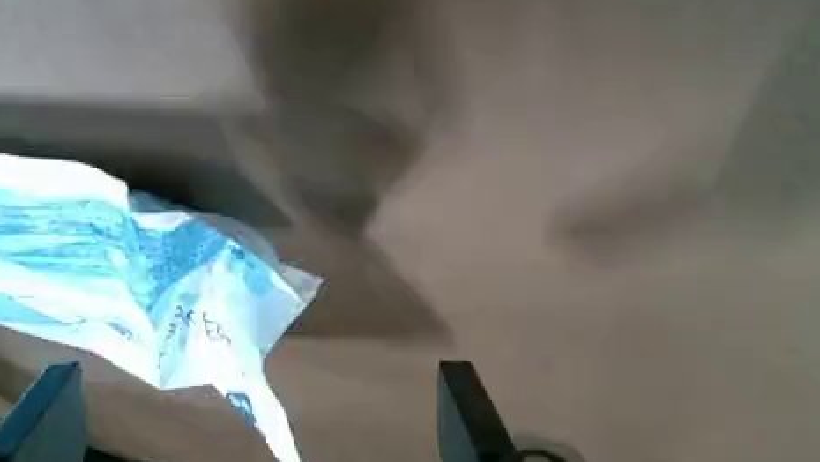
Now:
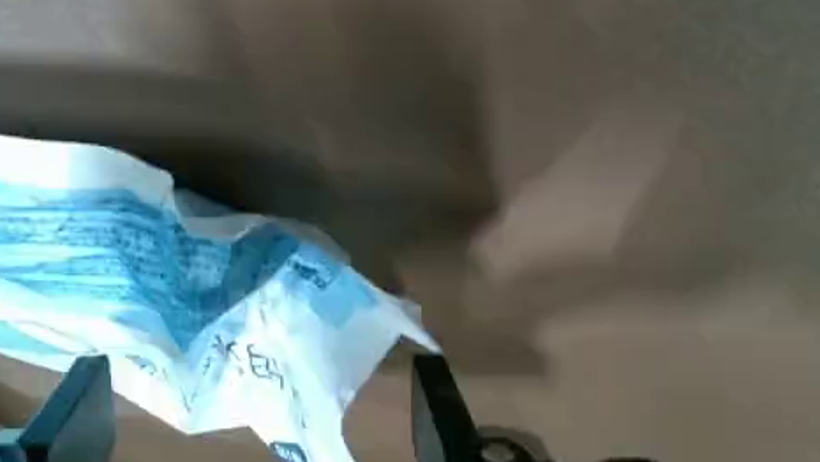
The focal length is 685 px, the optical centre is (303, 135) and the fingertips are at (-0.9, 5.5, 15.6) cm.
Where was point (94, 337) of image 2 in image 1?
[80, 307]
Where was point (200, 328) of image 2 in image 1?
[156, 298]
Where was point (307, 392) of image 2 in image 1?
[243, 348]
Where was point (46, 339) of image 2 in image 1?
[43, 310]
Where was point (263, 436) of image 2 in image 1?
[221, 389]
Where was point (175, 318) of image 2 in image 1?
[137, 289]
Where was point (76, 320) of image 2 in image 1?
[65, 293]
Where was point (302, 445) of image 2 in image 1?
[247, 393]
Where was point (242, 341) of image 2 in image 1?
[198, 310]
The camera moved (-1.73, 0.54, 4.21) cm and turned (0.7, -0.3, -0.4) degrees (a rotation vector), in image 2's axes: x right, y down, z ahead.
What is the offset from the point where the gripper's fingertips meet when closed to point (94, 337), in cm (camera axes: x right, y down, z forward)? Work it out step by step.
Same point in image 1: (80, 307)
Lens distortion: small
With the camera's turn undone = (80, 307) rotated by (-0.7, 0.3, 0.4) degrees = (82, 314)
Disparity in y = 314 - 337 = -23 px
Pixels from centre = 314 - 135 = 179 px
Depth = (focal length * move down - pixels from centre * move ahead) / disparity = (685 * 0.54 - 179 * 4.21) / (-23) = (369.9 - 753.59) / (-23) = -383.69 / (-23) = 16.7 cm
Right of the camera = (x - centre x) * depth / focal length = (94 - 303) * 16.7 / 685 = -5.1 cm
Down from the camera = (y - centre y) * depth / focal length = (337 - 135) * 16.7 / 685 = 4.9 cm
Offset = (right, down, depth) - fingertips = (-5.1, 4.9, 16.7) - (-0.9, 5.5, 15.6) = (-4.2, -0.6, 1.1) cm
Would closing now pinch that exact spot? maybe
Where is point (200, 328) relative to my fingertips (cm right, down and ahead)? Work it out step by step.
Same point in image 1: (156, 298)
Lens distortion: small
With the camera's turn undone = (156, 298) rotated by (-0.7, 0.3, 0.4) degrees = (158, 306)
Disparity in x = 158 - 200 = -42 px
Pixels from centre = 158 - 303 = -145 px
Depth = (focal length * move right - pixels from centre * move ahead) / disparity = (685 * (-1.73) - (-145) * 4.21) / (-42) = (-1185.05 - (-610.45)) / (-42) = -574.6 / (-42) = 13.7 cm
Right of the camera = (x - centre x) * depth / focal length = (200 - 303) * 13.7 / 685 = -2.1 cm
Down from the camera = (y - centre y) * depth / focal length = (328 - 135) * 13.7 / 685 = 3.9 cm
Offset = (right, down, depth) - fingertips = (-2.1, 3.9, 13.7) - (-0.9, 5.5, 15.6) = (-1.2, -1.6, -1.9) cm
Would closing now pinch that exact spot? maybe
